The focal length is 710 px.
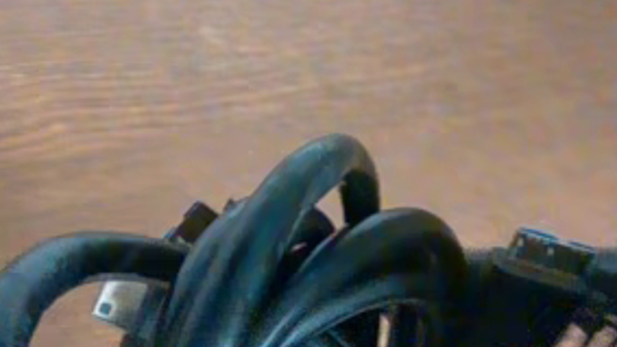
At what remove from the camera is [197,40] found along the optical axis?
1.320 ft

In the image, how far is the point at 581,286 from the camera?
0.480ft

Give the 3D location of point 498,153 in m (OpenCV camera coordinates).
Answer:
(0.111, -0.010, 0.454)

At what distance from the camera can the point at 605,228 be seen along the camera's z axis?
1.509 feet

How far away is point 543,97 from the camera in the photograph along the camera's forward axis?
493 millimetres

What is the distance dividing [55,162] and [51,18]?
0.09m

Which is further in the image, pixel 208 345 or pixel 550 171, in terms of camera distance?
pixel 550 171

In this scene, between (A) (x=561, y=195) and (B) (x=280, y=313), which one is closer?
(B) (x=280, y=313)

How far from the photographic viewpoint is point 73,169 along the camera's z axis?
33.4 cm

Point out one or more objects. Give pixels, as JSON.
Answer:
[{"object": "cords", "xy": [291, 310]}]

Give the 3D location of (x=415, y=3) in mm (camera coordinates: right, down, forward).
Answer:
(65, -108, 488)

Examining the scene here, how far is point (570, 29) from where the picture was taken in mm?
537

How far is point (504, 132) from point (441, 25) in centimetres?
8.1

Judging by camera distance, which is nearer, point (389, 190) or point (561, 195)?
point (389, 190)

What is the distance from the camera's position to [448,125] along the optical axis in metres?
0.45

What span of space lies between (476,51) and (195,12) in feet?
0.61

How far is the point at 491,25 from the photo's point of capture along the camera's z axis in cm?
50.6

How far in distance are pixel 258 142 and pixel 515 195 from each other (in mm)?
160
